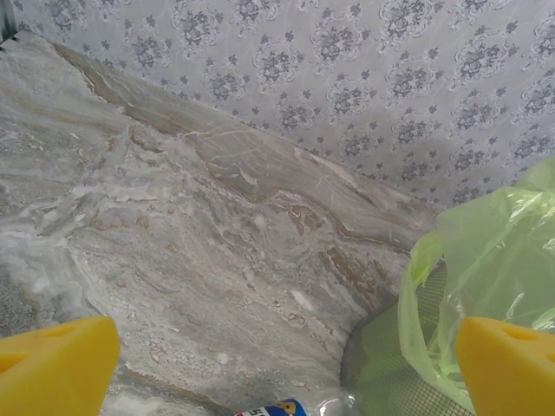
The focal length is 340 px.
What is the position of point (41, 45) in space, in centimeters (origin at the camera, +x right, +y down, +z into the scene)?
(-32.4, -22.0, 45.3)

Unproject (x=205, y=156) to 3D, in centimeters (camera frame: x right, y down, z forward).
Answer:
(-10.4, -7.1, 46.2)

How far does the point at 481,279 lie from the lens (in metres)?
0.168

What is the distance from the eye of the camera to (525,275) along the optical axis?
0.153 metres

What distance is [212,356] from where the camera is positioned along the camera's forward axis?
325 mm

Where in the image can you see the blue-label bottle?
(273,409)

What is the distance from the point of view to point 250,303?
0.370 metres

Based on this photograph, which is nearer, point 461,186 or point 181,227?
point 181,227

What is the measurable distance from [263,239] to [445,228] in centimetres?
26.8

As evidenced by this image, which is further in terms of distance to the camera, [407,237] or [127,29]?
[407,237]

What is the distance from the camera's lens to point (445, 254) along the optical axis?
0.596ft

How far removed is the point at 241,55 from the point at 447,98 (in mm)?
297

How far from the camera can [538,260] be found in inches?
5.91

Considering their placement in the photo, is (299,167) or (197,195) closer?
(197,195)

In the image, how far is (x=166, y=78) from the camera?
0.511m

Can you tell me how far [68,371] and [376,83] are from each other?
489mm

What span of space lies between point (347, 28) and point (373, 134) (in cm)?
17.3

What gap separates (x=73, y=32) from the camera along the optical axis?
47.4 cm
